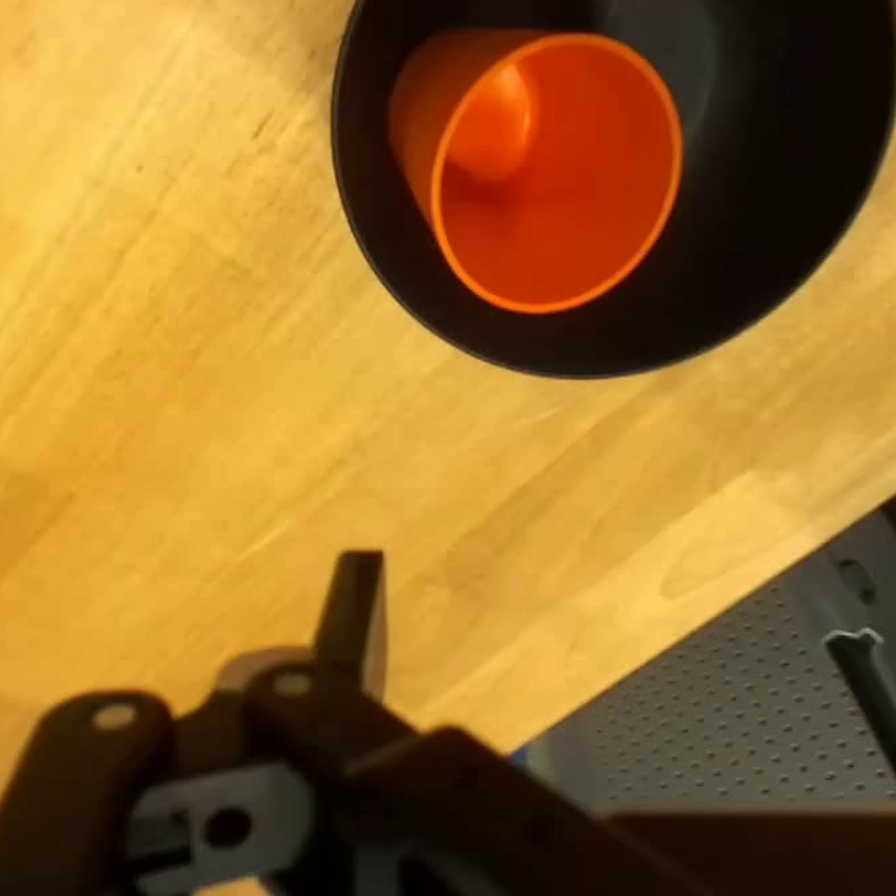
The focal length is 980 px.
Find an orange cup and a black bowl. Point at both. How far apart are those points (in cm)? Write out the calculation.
Orange cup: at (537, 126), depth ≈ 34.9 cm
Black bowl: at (774, 63), depth ≈ 33.2 cm
Offset across the image ≈ 8.0 cm
Depth offset = 34.9 - 33.2 = 1.7 cm
Distance = sqrt(offset across the image^2 + depth offset^2) = sqrt(8.0^2 + 1.7^2) = 8.2 cm
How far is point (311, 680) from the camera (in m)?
0.115
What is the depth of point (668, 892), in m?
0.074
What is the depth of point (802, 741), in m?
1.143
